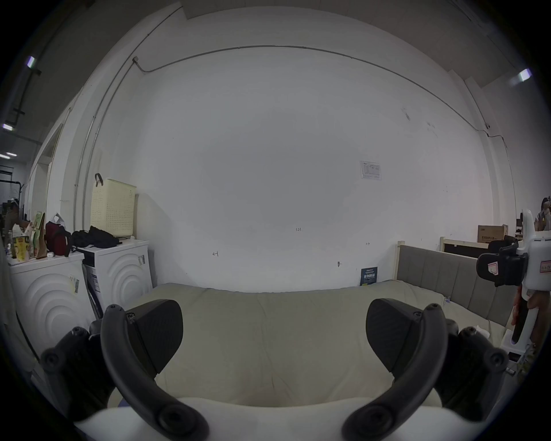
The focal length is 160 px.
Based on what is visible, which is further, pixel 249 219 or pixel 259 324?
pixel 249 219

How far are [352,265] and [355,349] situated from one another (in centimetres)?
82.1

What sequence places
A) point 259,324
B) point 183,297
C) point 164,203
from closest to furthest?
point 259,324
point 183,297
point 164,203

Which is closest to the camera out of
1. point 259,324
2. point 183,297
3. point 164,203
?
point 259,324

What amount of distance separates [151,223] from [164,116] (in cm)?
109.6

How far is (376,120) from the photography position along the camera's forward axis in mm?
1212

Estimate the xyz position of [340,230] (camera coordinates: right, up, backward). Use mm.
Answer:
(506, -75, -1216)

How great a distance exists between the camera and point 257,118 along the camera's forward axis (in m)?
1.20

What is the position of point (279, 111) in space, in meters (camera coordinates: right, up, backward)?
(0.033, 0.949, -1.203)

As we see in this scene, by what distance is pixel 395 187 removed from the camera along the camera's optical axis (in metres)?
1.22

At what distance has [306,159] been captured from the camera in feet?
3.96

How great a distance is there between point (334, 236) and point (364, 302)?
546 millimetres

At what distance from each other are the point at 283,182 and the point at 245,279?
2.632ft

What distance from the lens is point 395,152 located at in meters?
1.22

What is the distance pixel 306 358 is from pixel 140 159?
2000mm

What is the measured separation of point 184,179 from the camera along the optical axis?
1.20m

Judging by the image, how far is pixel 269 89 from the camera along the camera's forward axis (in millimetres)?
1202

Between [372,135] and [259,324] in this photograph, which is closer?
[259,324]

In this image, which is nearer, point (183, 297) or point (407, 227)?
point (183, 297)

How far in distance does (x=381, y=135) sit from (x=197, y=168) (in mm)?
1709

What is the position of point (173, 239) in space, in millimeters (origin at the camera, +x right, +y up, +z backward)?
(-862, -150, -1197)

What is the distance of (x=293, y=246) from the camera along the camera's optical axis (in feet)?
3.96

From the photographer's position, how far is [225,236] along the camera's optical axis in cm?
120.2
